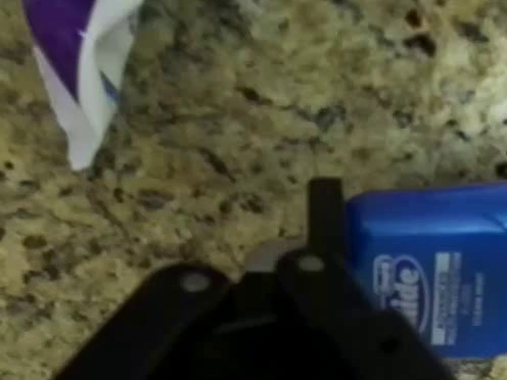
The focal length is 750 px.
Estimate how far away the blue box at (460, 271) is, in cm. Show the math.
Actual span ~ 3.8 cm
Edges: (454, 187), (467, 358)
Span in pixels = sqrt((467 - 454)**2 + (358 - 187)**2) = 171 px
Depth = focal length * actual span / span in pixels = 750 * 3.8 / 171 = 16.7 cm
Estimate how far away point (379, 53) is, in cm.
18.3
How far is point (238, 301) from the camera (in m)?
0.12
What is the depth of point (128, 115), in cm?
19.8
